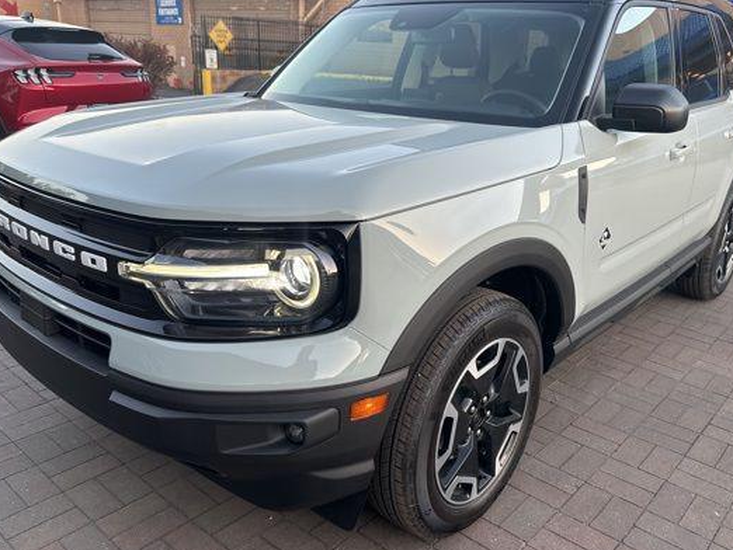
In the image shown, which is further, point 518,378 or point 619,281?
point 619,281

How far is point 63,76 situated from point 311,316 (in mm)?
6685

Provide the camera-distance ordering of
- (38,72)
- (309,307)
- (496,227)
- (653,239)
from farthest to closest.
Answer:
1. (38,72)
2. (653,239)
3. (496,227)
4. (309,307)

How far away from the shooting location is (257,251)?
183 cm

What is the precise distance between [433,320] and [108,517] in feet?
4.82

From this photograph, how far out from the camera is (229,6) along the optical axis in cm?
2428

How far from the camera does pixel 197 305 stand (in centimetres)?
187

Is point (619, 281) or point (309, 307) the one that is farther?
point (619, 281)

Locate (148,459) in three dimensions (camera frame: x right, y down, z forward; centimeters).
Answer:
(-91, 77, 290)

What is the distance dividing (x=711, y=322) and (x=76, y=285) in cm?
405

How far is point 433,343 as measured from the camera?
7.00 feet

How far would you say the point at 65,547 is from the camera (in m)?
2.40

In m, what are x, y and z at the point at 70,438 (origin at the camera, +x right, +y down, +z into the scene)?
(-1.28, 0.71, 3.02)

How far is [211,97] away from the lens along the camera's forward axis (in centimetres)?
356

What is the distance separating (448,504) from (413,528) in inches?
6.0

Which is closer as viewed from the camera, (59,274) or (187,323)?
(187,323)

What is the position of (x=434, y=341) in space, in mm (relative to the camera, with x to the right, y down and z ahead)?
(214, 209, 2135)

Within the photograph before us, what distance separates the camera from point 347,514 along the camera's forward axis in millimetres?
2148

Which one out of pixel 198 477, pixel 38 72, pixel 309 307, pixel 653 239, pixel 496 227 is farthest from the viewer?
pixel 38 72

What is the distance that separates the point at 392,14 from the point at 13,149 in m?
1.94

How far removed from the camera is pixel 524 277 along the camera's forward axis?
8.85 feet

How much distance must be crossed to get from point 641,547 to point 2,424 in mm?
2721

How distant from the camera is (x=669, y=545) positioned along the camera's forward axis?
248cm
